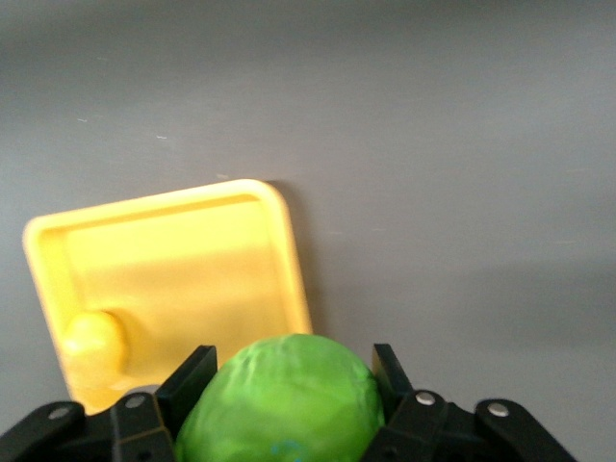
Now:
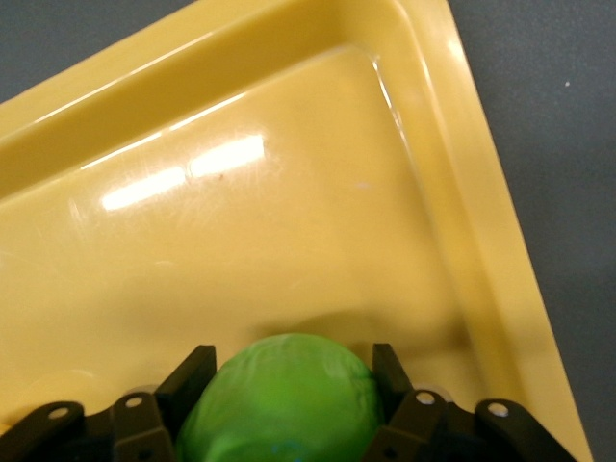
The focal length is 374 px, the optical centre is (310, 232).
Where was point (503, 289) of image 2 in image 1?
[291, 305]
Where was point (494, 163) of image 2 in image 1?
[291, 262]
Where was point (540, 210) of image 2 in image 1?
[318, 278]
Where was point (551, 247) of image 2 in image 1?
[320, 293]
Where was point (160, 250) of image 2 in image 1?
[174, 261]
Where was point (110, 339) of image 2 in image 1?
[147, 292]
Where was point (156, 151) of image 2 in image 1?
[179, 221]
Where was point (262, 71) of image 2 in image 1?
[224, 203]
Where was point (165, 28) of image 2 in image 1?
[187, 192]
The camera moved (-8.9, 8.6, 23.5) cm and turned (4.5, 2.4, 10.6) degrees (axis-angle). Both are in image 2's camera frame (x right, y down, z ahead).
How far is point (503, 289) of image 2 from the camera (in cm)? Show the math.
In image 1: (291, 305)
Lens distortion: small
Corrected for the turn = (291, 305) rotated by (-4.5, -2.4, -10.6) degrees = (292, 340)
Parallax in x = 292 − 503 = -211 px
Pixels from centre = 292 − 310 = -18 px
Depth = (focal length × move right − pixels from centre × move ahead) / parallax = (374 × (-8.9) − (-18) × 23.5) / (-211) = (-3328.6 − (-423)) / (-211) = -2905.6 / (-211) = 13.8 cm
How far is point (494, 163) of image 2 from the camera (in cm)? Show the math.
In image 1: (291, 262)
Lens distortion: small
Corrected for the turn = (291, 262) rotated by (-4.5, -2.4, -10.6) degrees = (284, 296)
Parallax in x = 284 − 494 = -210 px
Pixels from centre = 284 − 310 = -26 px
Depth = (focal length × move right − pixels from centre × move ahead) / parallax = (374 × (-8.9) − (-26) × 23.5) / (-210) = (-3328.6 − (-611)) / (-210) = -2717.6 / (-210) = 12.9 cm
